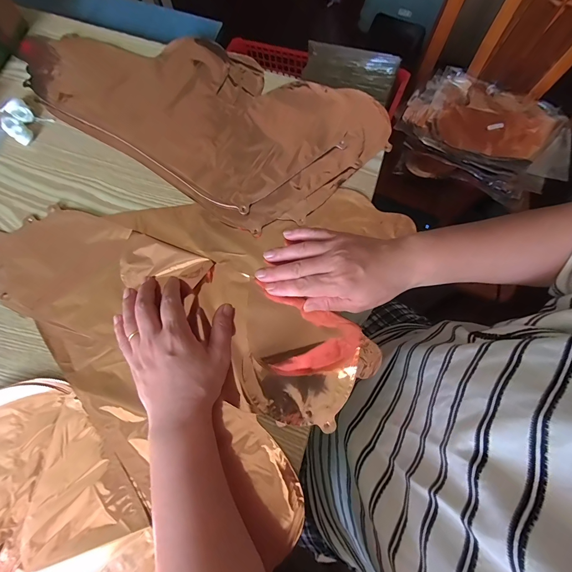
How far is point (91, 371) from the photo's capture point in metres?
0.32

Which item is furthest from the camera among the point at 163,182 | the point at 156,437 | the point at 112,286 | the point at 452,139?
the point at 452,139

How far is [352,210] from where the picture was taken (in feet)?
1.24

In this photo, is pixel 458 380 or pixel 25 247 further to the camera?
pixel 25 247

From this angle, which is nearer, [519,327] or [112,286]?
[519,327]

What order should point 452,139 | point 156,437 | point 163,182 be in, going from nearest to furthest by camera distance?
point 156,437 → point 163,182 → point 452,139

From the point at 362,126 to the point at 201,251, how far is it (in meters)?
0.27

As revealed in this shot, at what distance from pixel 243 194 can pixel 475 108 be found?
26.05 inches

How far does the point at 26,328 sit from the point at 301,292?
29.7 centimetres

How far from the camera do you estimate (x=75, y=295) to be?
1.126ft

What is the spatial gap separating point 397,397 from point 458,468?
0.12 m

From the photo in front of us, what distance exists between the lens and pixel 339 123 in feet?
1.35

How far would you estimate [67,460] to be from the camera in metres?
0.30

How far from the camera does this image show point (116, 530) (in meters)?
0.28

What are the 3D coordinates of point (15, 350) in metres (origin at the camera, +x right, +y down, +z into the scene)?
(-0.284, 0.067, 0.329)

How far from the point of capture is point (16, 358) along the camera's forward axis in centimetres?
32.7

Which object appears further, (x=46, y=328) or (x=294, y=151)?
(x=294, y=151)

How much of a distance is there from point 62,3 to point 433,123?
699mm

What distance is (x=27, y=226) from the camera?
0.37m

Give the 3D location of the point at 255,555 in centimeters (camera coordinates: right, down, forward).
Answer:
(-2.5, 21.7, 25.1)

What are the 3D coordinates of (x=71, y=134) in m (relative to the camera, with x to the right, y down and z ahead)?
(-0.274, -0.194, 0.401)

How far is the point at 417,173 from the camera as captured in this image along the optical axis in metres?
0.73

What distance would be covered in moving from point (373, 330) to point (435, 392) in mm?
237
